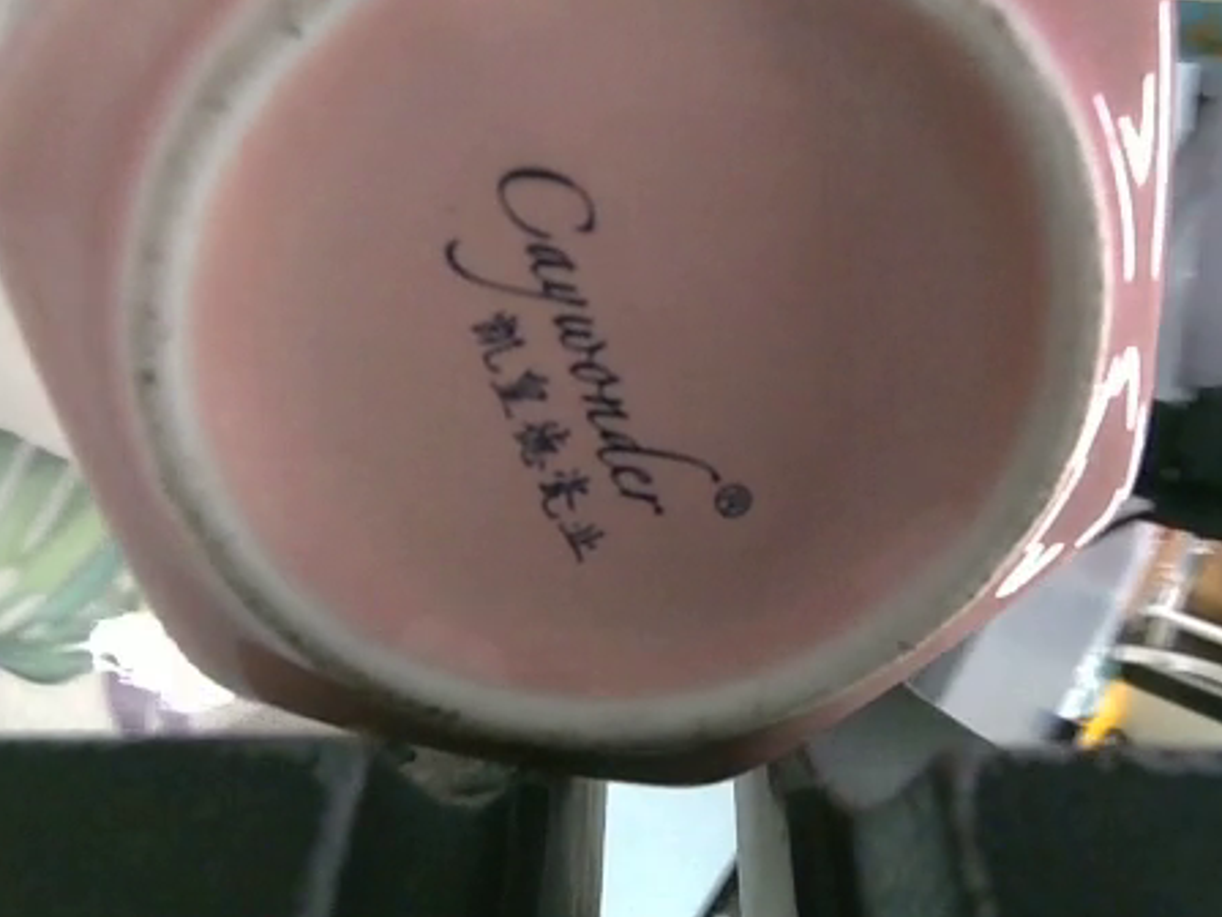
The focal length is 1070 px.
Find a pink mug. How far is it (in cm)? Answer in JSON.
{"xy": [574, 200], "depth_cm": 6.4}
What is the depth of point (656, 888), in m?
0.081
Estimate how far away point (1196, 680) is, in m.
3.732
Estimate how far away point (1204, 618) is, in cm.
375.2
